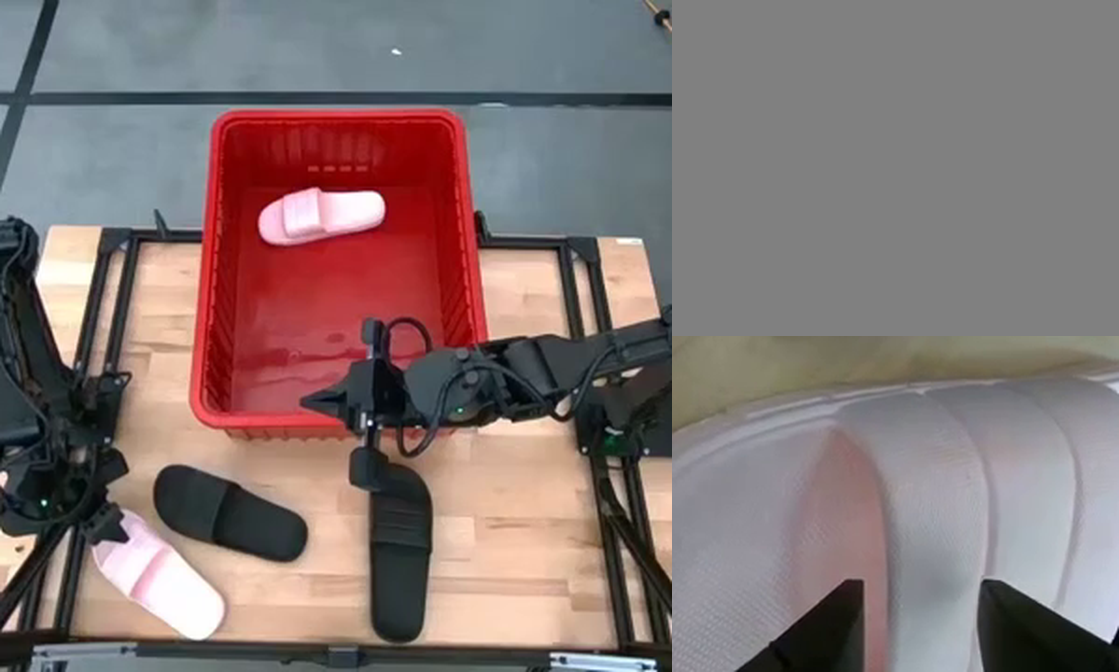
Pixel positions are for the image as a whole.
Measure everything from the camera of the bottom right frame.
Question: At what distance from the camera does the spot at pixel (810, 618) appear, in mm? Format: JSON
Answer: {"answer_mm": 81}

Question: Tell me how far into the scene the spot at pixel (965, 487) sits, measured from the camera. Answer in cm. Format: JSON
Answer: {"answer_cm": 11.5}

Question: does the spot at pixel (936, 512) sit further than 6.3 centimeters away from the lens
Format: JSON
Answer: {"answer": true}

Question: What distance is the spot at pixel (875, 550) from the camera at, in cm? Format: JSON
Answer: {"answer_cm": 11.7}

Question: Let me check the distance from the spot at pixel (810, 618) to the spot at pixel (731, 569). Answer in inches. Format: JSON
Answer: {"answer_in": 1.8}

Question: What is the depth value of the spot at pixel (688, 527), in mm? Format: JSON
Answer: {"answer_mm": 110}

